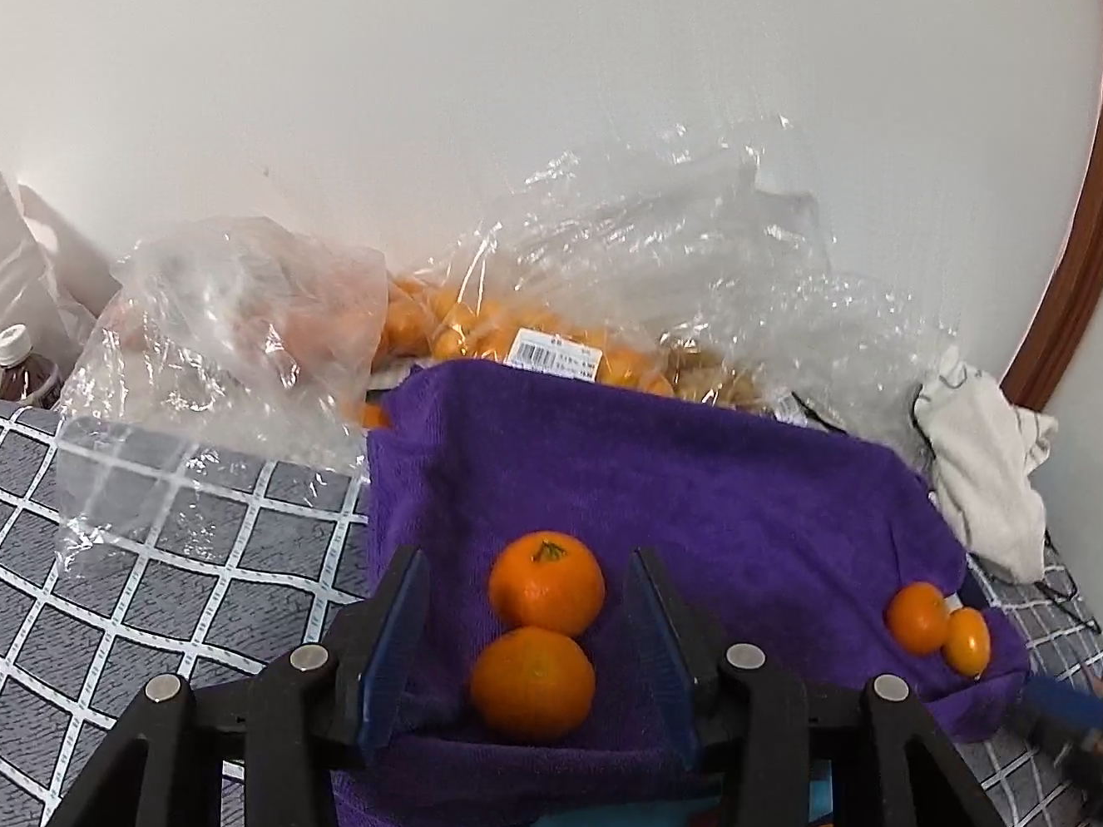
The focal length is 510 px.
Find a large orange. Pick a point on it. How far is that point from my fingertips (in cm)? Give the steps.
Where the fingertips would meet: at (527, 559), depth ≈ 13.1 cm
Large orange: at (546, 581), depth ≈ 17.3 cm
Ahead = object depth − fingertip depth = 17.3 − 13.1 = 4.2 cm
Right of the fingertips ≈ 0.6 cm
Down from the fingertips ≈ 1.9 cm
Straight-line distance = √(ahead² + right² + down²) = √(4.2² + 0.6² + 1.9²) = 4.6 cm
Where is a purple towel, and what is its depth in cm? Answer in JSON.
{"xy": [782, 528], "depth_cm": 27.1}
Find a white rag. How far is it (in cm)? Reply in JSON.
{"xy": [962, 404], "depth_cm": 34.0}
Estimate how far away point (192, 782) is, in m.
0.042
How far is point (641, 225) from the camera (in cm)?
35.1
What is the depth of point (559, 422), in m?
0.285
